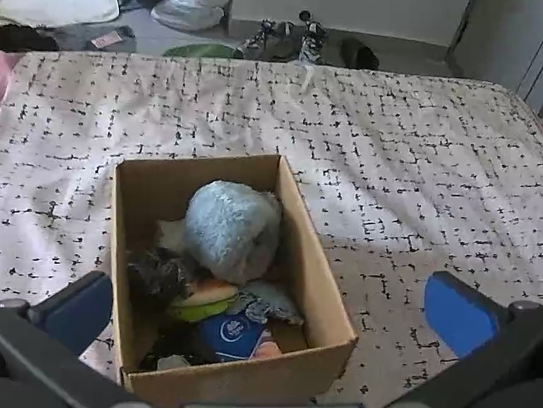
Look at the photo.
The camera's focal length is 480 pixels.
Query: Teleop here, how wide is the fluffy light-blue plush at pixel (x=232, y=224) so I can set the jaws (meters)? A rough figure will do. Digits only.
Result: 0.09
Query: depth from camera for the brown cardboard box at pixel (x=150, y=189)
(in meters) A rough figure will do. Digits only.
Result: 0.43
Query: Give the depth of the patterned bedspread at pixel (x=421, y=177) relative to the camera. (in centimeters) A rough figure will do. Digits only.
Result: 63
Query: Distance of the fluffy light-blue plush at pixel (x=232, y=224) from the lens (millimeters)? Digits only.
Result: 385
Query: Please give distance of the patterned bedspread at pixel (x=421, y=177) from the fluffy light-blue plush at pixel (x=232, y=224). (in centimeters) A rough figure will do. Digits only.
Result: 34
